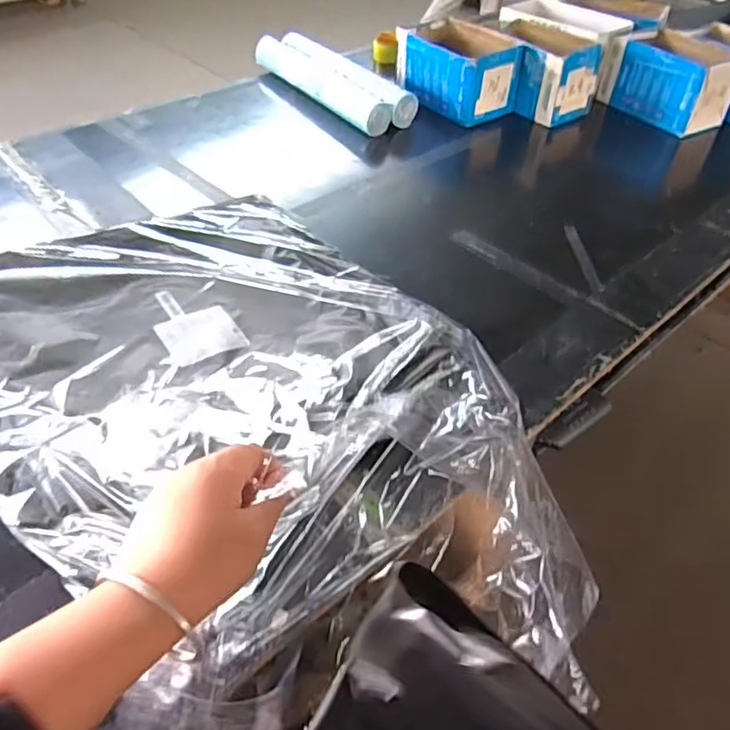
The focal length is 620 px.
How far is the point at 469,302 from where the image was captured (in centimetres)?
100.4

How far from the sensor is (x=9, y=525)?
56.2 centimetres

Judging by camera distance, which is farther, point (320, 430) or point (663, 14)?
point (663, 14)

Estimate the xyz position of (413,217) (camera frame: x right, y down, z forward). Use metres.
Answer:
(0.096, -0.288, 1.201)

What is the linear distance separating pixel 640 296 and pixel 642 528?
1021 mm

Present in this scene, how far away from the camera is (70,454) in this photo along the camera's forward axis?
64.1 cm

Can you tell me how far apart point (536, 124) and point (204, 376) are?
1.22 metres

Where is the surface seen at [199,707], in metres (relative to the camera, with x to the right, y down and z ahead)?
(-0.143, 0.296, 0.537)

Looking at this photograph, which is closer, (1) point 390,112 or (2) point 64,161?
(2) point 64,161

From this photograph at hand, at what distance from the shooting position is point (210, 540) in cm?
32.6

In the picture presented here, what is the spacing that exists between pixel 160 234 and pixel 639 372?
5.641 feet

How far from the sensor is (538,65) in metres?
1.47

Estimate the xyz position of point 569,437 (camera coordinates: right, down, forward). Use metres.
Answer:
(0.504, 0.180, 1.518)

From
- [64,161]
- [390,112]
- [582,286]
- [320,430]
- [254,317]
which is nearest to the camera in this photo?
[320,430]

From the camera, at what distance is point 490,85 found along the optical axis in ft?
4.82

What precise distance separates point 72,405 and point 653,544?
1.63m

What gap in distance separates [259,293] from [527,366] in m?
0.41

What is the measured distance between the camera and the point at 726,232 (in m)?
1.22

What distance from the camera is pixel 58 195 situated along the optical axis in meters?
1.17

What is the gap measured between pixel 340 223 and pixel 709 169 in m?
1.15

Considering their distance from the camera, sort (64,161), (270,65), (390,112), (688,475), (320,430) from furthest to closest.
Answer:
(688,475)
(270,65)
(390,112)
(64,161)
(320,430)

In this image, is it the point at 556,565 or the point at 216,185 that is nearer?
the point at 556,565

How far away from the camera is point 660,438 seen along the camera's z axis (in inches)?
78.31
